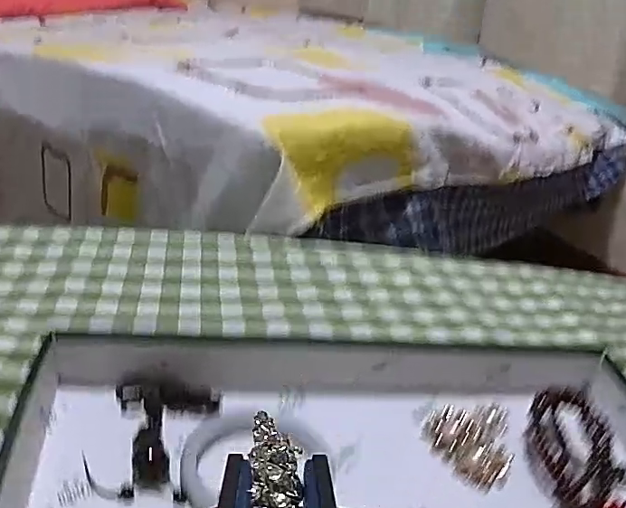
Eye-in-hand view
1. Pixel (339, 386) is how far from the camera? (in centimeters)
29.3 cm
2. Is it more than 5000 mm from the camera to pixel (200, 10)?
no
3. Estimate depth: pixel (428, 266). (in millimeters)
499 mm
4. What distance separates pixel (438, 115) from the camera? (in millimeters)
789 mm
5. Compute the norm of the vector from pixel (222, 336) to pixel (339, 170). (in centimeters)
31.9 cm
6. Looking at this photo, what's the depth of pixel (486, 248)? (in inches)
39.1 in
